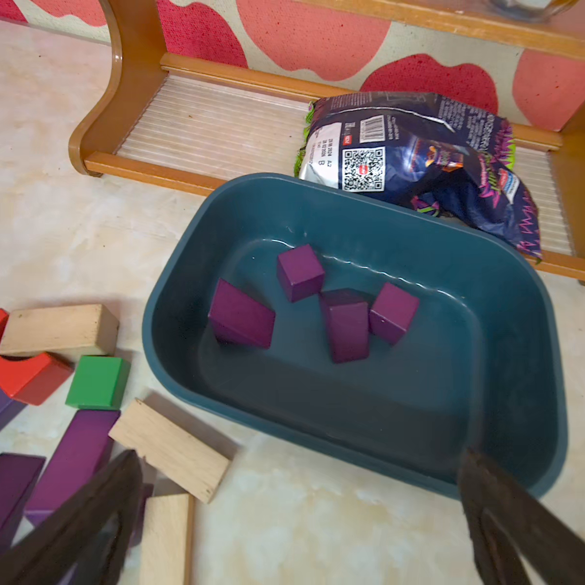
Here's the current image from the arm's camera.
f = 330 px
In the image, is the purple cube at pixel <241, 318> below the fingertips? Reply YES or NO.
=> NO
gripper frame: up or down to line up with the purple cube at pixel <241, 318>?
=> down
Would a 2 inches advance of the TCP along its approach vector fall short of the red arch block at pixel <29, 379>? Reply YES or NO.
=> YES
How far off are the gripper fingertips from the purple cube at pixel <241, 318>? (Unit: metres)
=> 0.150 metres
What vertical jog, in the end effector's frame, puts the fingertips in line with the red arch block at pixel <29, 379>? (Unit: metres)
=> down 0.055 metres
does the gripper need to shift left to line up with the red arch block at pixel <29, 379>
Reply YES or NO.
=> YES
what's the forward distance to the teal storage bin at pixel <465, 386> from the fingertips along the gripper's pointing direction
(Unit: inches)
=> 5.0 inches
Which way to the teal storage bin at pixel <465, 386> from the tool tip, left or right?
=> right
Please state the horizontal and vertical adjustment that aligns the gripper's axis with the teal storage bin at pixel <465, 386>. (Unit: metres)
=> right 0.126 metres; down 0.090 metres
